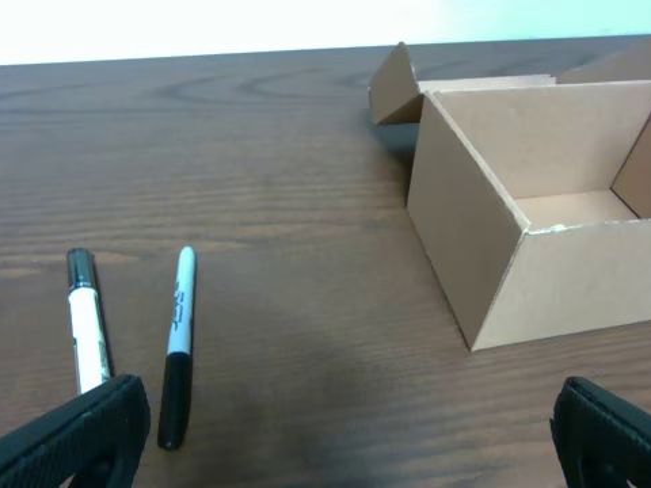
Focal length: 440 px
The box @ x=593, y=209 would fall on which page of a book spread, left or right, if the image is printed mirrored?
left

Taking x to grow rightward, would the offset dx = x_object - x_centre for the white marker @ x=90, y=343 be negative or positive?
negative

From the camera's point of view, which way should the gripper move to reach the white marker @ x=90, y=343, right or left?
left

